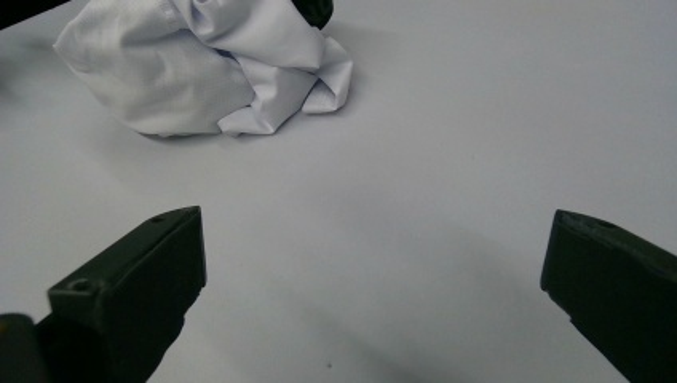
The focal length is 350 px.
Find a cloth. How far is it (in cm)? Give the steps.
Pixel: (206, 67)
Edges: (69, 68), (352, 68)
Size in pixels = 352 - 69 = 283 px
True size ~ 18.6 cm
Distance from the camera = focal length * true size / size in pixels = 350 * 18.6 / 283 = 23.0 cm
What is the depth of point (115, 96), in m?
0.227
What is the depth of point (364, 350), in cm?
14.3
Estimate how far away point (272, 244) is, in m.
0.182
